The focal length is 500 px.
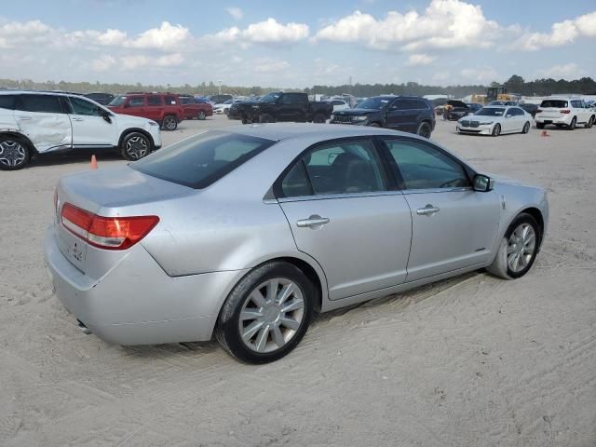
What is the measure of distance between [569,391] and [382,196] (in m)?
1.74

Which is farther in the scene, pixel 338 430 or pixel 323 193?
pixel 323 193

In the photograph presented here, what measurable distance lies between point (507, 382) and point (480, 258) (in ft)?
5.05

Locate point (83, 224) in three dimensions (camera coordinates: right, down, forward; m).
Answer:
(-1.25, 0.01, 2.93)

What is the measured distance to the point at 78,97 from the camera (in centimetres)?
1157

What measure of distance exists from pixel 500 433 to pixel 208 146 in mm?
2721

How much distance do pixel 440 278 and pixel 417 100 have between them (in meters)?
16.6

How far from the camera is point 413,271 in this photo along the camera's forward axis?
13.0 feet

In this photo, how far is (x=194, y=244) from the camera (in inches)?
113

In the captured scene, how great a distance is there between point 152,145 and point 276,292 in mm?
10473

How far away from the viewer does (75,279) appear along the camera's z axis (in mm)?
2936

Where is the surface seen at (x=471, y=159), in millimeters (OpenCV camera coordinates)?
(4936, -1813, 14242)

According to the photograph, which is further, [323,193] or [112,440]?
[323,193]

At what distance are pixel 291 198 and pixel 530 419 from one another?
191 centimetres

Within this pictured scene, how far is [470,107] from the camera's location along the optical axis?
36625 mm

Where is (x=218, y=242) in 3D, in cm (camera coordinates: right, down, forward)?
(-47, 11, 293)

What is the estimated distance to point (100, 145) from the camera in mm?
11914

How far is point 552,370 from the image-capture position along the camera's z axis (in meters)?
3.32

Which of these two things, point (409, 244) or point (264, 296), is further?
point (409, 244)

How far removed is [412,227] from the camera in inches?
150

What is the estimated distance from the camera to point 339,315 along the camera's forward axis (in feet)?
13.4

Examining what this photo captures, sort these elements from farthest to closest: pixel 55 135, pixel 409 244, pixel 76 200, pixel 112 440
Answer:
pixel 55 135
pixel 409 244
pixel 76 200
pixel 112 440

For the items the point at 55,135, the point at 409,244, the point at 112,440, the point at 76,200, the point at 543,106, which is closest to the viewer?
the point at 112,440
